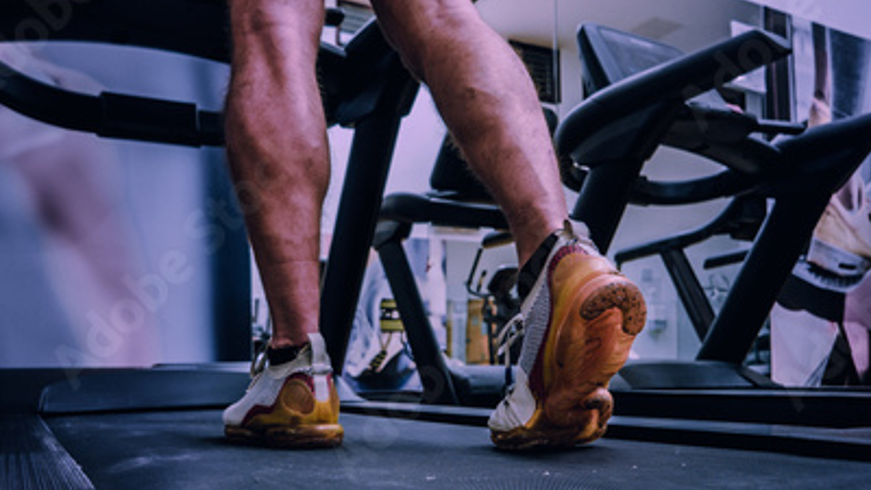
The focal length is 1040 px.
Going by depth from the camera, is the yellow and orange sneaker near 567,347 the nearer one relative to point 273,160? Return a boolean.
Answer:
True
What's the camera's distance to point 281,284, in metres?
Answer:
1.39
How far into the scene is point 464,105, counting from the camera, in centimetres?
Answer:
136
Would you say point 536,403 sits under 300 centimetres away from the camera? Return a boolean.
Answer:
True
